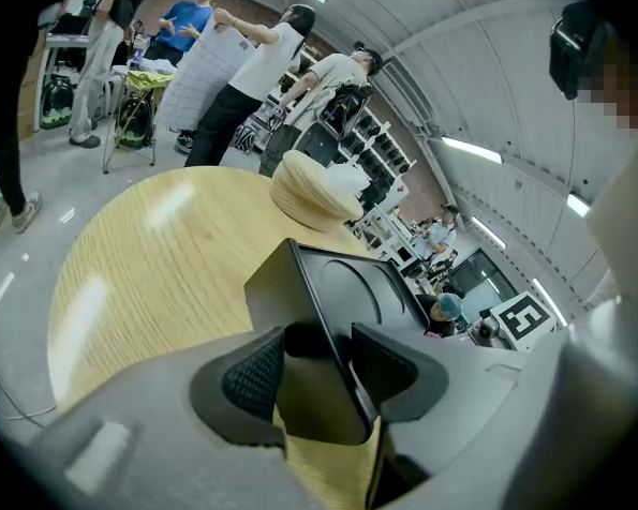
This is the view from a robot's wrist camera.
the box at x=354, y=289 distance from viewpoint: 12.9 cm
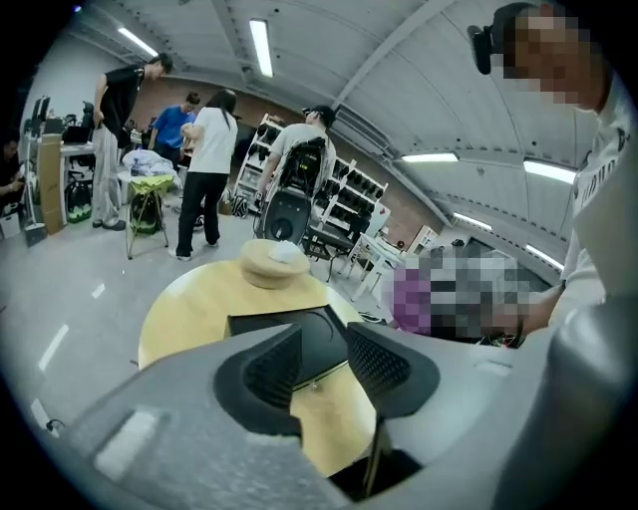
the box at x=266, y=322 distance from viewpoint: 27.2 cm
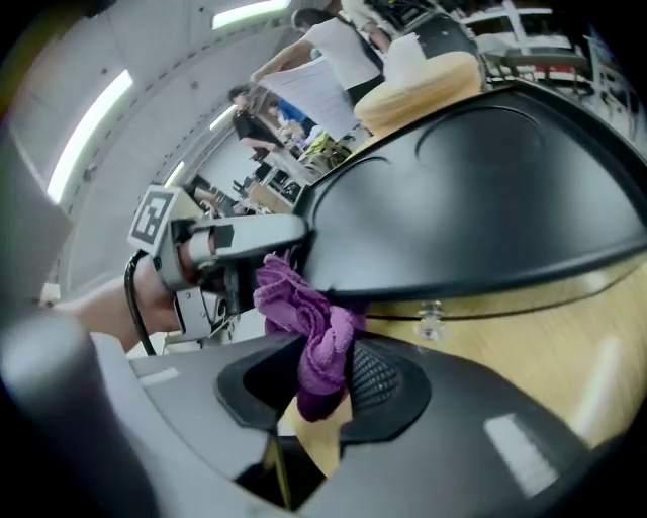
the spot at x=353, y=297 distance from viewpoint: 9.9 cm
